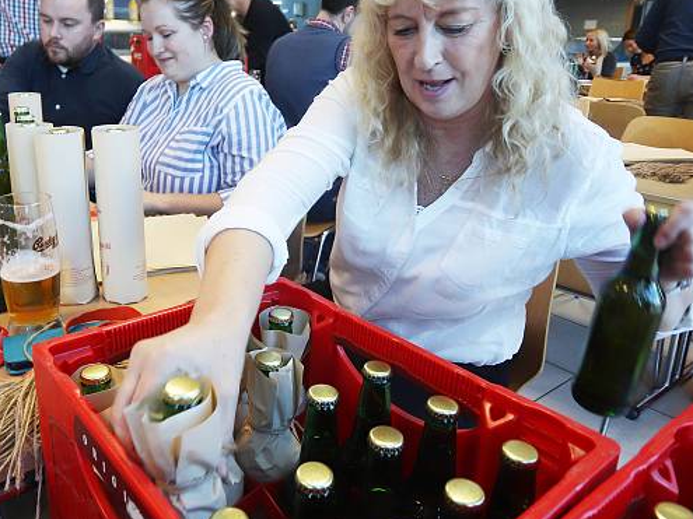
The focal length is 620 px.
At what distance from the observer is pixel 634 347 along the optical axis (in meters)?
0.81

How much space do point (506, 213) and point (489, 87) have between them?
233 mm

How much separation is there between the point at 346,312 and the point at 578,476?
33 centimetres

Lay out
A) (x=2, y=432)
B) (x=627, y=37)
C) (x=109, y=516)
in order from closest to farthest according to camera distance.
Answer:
(x=109, y=516)
(x=2, y=432)
(x=627, y=37)

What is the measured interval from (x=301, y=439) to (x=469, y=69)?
67cm

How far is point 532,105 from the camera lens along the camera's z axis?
1.10 m

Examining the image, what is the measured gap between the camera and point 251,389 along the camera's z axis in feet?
2.16

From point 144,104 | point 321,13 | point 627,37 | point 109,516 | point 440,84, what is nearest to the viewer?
point 109,516

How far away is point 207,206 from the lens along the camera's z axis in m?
1.64

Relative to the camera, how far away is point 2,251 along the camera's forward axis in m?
0.92

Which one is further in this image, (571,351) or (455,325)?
(571,351)

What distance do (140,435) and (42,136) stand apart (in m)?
0.67

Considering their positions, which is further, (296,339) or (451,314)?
(451,314)

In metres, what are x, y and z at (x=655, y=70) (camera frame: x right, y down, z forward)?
(1.99, -1.23, 4.11)

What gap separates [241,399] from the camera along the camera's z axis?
710 millimetres

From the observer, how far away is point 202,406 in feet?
1.74

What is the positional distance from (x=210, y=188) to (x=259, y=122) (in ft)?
0.85

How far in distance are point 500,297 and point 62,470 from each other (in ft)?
2.59

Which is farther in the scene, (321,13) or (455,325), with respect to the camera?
(321,13)

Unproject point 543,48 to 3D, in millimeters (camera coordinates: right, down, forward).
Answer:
(347, -375, 1108)

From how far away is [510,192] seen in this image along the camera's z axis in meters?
1.10

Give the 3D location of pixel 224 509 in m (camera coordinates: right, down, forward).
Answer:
(-0.10, 0.20, 0.50)

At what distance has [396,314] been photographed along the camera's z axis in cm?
119
